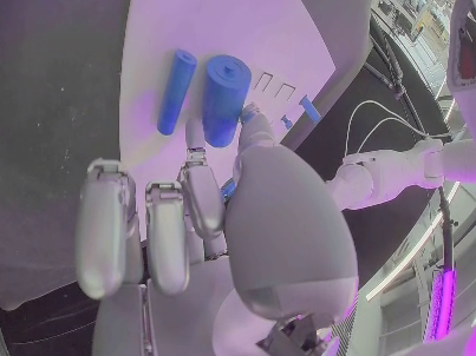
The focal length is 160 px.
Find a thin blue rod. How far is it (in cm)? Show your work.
Location: (175, 92)
Opposite edges: (166, 135), (187, 51)
Apparent span = √((187 − 166)² + (135 − 51)²) = 87 px
True span ≈ 5.1 cm
Distance = focal length × true span ÷ apparent span = 160 × 5.1 ÷ 87 = 9.4 cm
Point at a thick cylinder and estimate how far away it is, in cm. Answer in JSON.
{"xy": [224, 98], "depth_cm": 10.7}
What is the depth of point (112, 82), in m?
0.080
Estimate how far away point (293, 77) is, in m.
0.205
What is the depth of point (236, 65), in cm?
11.0
